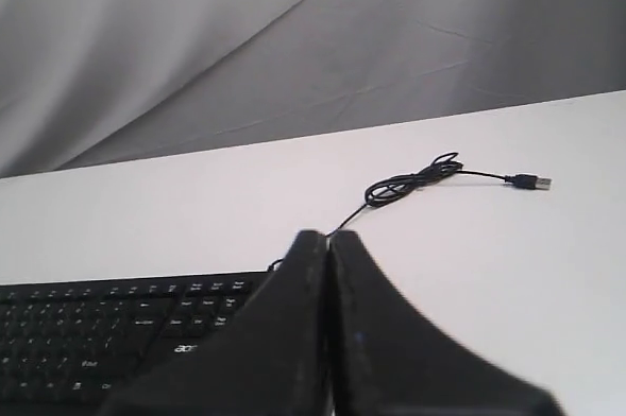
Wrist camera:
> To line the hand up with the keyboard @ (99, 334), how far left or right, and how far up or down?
Left 17.2 cm, down 20.8 cm.
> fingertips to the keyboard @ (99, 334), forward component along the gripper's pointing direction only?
23.9 cm.
